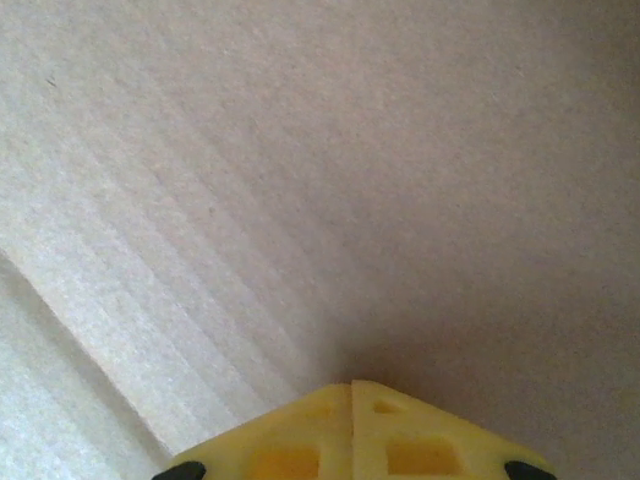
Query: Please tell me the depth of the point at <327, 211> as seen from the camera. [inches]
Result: About 3.8 in
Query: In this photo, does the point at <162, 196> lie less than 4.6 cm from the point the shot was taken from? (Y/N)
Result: N
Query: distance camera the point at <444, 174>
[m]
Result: About 0.094 m
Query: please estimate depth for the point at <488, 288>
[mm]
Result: About 94 mm
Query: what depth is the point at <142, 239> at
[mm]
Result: About 100 mm
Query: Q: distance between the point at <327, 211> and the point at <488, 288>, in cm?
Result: About 3.5 cm
